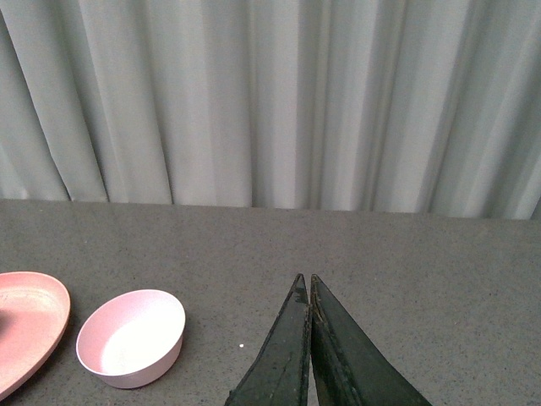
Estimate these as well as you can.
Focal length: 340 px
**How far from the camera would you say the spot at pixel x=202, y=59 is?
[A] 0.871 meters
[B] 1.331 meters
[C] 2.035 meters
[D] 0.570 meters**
[D] 0.570 meters

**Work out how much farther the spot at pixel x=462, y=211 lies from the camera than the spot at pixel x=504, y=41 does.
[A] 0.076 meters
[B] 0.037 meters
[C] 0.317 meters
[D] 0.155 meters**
[D] 0.155 meters

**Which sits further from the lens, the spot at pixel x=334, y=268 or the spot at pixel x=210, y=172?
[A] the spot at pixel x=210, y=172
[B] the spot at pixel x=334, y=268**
[A] the spot at pixel x=210, y=172

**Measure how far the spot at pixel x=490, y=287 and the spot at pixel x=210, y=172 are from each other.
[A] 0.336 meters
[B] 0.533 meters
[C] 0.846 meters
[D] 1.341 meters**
[B] 0.533 meters

